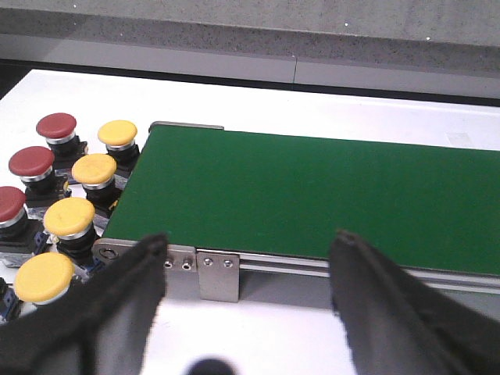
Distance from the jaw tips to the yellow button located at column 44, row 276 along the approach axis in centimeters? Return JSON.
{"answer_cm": 13}
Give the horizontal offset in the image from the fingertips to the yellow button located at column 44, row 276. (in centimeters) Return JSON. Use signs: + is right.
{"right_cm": -14}
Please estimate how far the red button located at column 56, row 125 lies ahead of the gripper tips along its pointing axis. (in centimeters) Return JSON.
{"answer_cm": 29}
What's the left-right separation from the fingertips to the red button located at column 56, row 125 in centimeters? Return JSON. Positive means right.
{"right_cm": -19}
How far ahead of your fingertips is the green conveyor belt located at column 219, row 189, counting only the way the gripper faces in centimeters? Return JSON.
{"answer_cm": 22}
